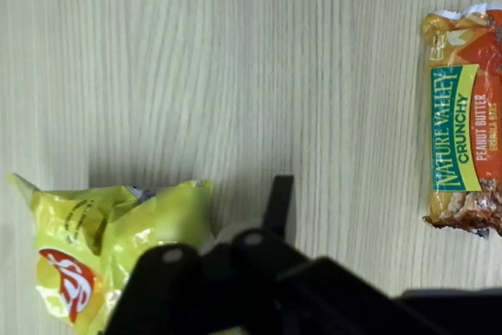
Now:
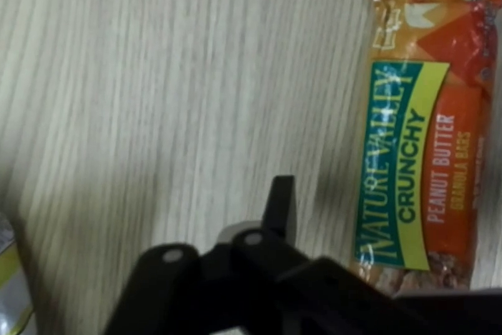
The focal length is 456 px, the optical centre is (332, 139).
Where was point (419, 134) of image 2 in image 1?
[465, 108]
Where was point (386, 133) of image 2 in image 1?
[444, 110]
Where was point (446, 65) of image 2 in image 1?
[476, 65]
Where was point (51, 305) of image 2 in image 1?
hidden
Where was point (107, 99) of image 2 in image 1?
[254, 113]
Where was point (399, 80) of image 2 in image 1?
[449, 77]
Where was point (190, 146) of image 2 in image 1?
[312, 138]
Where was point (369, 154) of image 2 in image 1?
[435, 124]
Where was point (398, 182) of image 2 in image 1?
[456, 139]
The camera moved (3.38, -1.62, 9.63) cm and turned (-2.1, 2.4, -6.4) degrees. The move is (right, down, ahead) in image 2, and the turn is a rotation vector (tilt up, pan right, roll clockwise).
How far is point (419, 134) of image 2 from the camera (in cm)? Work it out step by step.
In image 1: (465, 108)
Lens distortion: small
Corrected for the turn = (465, 108) rotated by (2.1, -2.4, 6.4) degrees = (448, 105)
Shift in x = 448 - 419 = 29 px
Pixels from centre = 448 - 332 = 116 px
Depth = (focal length * move right - pixels from centre * move ahead) / shift = (456 * 3.38 - 116 * 9.63) / 29 = (1541.28 - 1117.08) / 29 = 424.2 / 29 = 14.6 cm
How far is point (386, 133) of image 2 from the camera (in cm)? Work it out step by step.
In image 1: (444, 110)
Lens distortion: small
Corrected for the turn = (444, 110) rotated by (2.1, -2.4, 6.4) degrees = (428, 105)
Shift in x = 428 - 386 = 42 px
Pixels from centre = 428 - 332 = 96 px
Depth = (focal length * move right - pixels from centre * move ahead) / shift = (456 * 3.38 - 96 * 9.63) / 42 = (1541.28 - 924.48) / 42 = 616.8 / 42 = 14.7 cm
